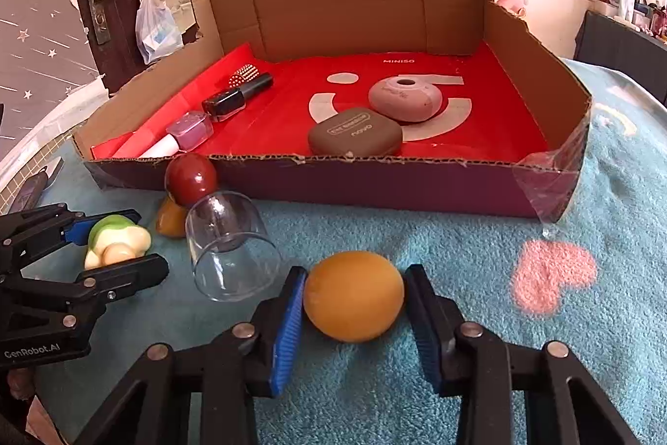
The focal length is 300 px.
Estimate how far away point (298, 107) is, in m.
0.245
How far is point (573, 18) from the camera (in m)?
0.937
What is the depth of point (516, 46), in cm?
17.3
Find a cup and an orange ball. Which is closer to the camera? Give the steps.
Cup: pixel (236, 259), depth ≈ 14.0 cm
Orange ball: pixel (353, 297), depth ≈ 10.0 cm
Depths: 10.0 < 14.0
Answer: orange ball
